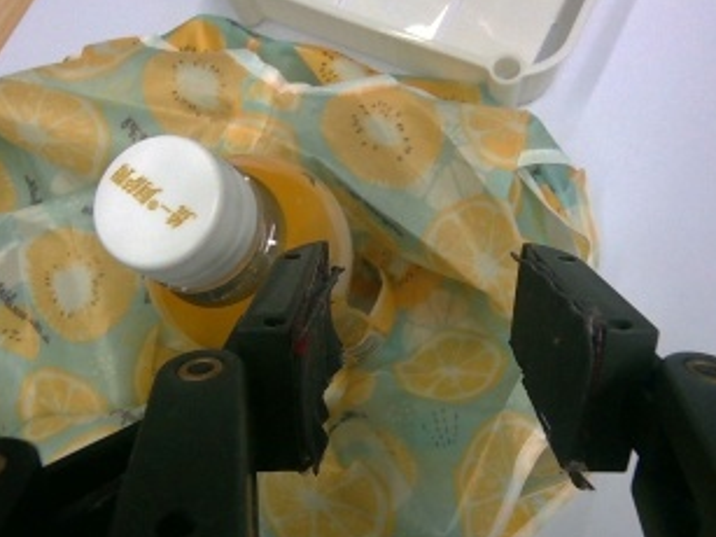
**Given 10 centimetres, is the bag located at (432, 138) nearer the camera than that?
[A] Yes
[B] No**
B

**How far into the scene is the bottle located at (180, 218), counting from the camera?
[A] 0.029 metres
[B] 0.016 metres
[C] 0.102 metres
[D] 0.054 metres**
C

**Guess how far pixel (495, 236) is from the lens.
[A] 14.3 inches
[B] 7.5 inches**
B

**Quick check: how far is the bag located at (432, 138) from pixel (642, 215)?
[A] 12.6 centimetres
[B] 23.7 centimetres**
A

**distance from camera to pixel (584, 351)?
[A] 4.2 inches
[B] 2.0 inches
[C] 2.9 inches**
C

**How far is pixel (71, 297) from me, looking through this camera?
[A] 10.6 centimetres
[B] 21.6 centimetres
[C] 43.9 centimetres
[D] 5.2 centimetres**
B

